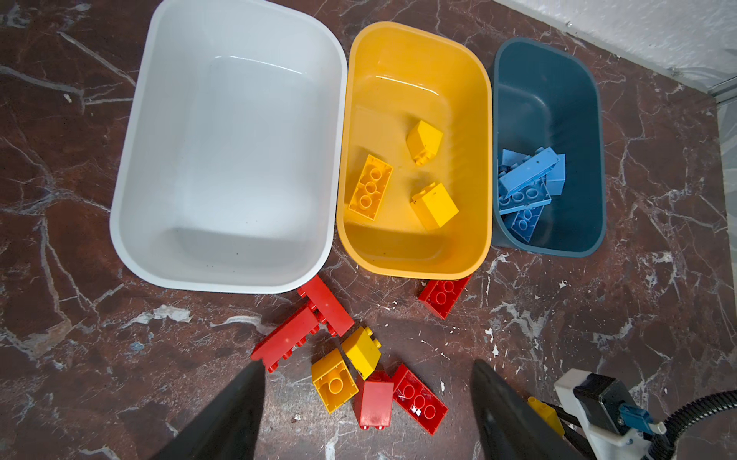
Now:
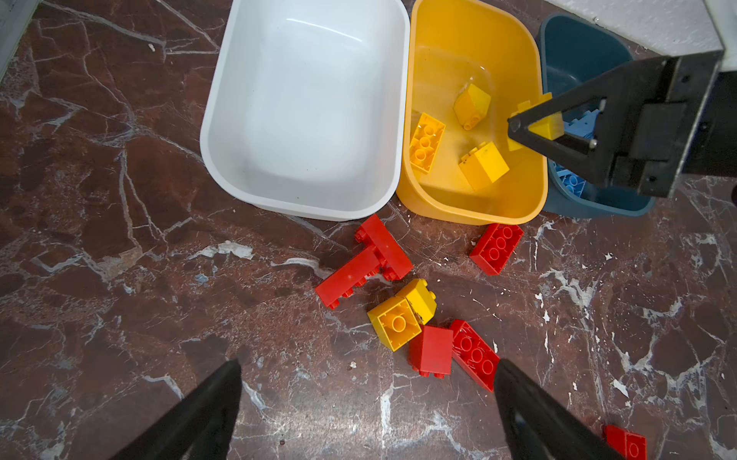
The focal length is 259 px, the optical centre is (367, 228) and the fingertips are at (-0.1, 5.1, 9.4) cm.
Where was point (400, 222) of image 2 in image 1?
[347, 268]
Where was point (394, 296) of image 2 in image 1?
[338, 349]
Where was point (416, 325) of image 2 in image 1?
[353, 385]
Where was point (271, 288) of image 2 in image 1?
[211, 349]
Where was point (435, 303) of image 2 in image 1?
[379, 351]
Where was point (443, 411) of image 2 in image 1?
[388, 452]
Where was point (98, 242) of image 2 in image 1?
[22, 319]
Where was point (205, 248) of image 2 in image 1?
[139, 315]
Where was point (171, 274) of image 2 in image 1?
[104, 345]
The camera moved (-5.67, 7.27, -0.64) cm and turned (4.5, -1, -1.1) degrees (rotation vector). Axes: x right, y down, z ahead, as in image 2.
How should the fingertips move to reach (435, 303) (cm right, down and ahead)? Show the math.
Match in image 1: (379, 351)
Lens distortion: small
With the camera's turn undone = (379, 351) rotated by (-4.5, 1, 1.1) degrees = (381, 377)
Parallax in y = 377 - 303 = 74 px
Pixels from centre = 377 - 228 = 149 px
Depth = (focal length · move down - pixels from centre · move ahead) / parallax = (259 · 7.27 - 149 · (-0.64)) / 74 = (1882.93 - (-95.36)) / 74 = 1978.29 / 74 = 26.7 cm
Right of the camera ≈ 7.0 cm
Down from the camera ≈ 7.2 cm
From the fingertips = (right, down, depth) - fingertips = (7.0, 7.2, 26.7) - (-0.1, 5.1, 9.4) = (7.1, 2.1, 17.3) cm
Would the fingertips close on that exact spot? no
